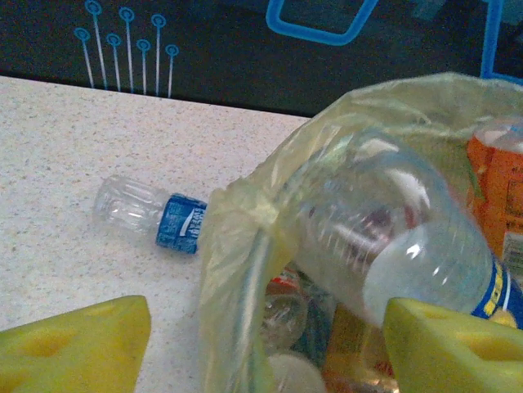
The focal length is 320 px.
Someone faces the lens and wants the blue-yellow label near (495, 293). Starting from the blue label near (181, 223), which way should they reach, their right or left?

Left

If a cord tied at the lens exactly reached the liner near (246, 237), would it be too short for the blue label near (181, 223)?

Yes

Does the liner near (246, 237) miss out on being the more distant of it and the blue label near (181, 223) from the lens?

Yes

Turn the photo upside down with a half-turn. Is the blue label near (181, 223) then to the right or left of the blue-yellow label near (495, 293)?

Right

